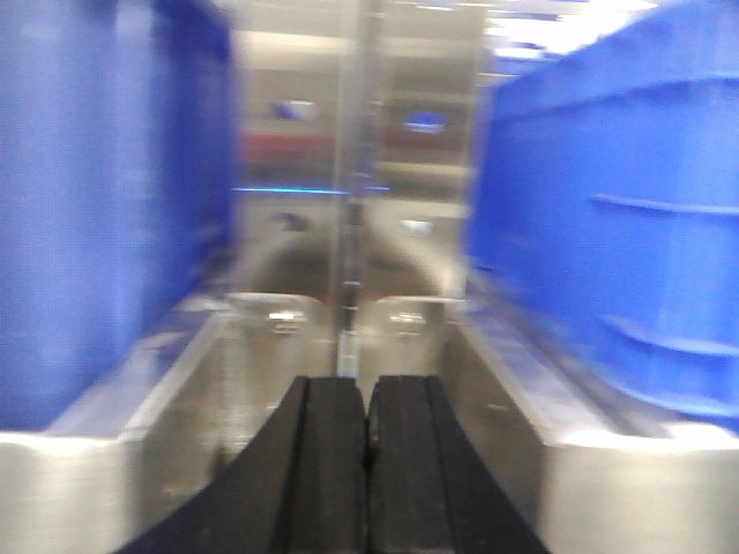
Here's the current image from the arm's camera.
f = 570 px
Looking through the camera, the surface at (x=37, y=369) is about 0.21 metres away.
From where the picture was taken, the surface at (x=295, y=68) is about 0.24 metres away.
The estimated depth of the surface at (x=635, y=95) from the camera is 0.27 metres.
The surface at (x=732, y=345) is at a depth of 0.23 metres.
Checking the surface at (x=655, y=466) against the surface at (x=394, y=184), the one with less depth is the surface at (x=655, y=466).
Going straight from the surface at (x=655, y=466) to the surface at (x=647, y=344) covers 0.06 metres.
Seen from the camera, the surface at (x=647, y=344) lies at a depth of 0.26 metres.
